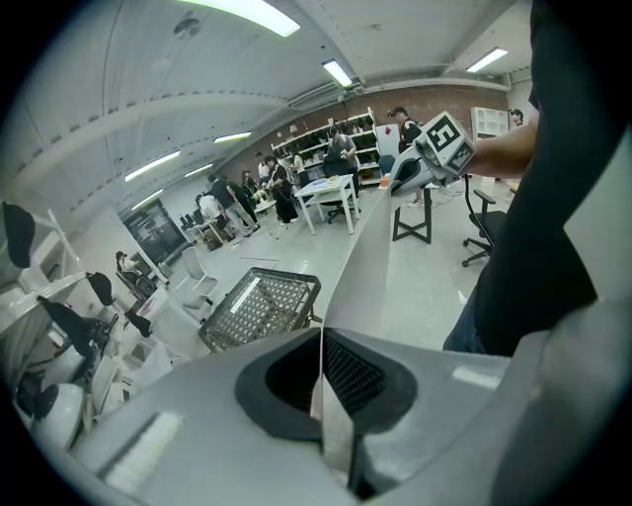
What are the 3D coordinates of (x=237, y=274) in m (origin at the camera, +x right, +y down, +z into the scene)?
(-1.411, 0.347, 2.405)

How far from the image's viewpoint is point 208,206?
3.31 m

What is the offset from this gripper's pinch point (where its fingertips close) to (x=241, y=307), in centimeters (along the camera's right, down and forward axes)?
(-46.8, 26.7, 69.8)

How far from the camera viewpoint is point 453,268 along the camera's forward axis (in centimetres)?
121.3

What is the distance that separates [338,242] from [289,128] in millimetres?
3755

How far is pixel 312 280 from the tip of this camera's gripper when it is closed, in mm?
708

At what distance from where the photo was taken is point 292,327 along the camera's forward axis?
2.044ft

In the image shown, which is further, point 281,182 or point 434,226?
point 281,182

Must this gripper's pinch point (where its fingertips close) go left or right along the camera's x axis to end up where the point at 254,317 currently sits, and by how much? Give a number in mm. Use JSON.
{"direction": "left", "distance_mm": 350}

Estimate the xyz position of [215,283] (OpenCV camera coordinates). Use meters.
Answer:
(-1.290, 0.362, 1.644)

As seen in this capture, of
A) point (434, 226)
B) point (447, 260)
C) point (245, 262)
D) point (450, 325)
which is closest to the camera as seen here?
point (450, 325)

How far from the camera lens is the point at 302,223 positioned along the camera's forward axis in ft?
10.34

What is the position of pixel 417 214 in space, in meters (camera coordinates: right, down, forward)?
(1.571, -0.629, 2.081)

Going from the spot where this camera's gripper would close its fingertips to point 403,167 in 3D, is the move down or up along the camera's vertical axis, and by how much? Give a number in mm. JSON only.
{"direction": "up", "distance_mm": 243}

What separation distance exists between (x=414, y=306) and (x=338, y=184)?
1.69 metres

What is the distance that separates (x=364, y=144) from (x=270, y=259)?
3410mm

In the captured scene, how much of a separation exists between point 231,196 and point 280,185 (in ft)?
4.13

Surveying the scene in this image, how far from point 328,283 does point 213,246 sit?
12.593 ft

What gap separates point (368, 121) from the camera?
262.2 centimetres

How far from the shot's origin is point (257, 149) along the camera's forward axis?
4076mm

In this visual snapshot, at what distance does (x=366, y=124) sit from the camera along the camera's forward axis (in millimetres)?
2686

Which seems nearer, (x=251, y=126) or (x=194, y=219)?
(x=251, y=126)

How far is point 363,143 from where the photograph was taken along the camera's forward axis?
304.1 centimetres

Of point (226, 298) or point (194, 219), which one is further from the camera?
point (194, 219)

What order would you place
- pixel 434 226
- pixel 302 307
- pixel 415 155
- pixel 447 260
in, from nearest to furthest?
pixel 415 155
pixel 302 307
pixel 447 260
pixel 434 226

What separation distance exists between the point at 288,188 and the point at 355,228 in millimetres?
1681

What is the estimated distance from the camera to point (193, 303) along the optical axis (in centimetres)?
136.9
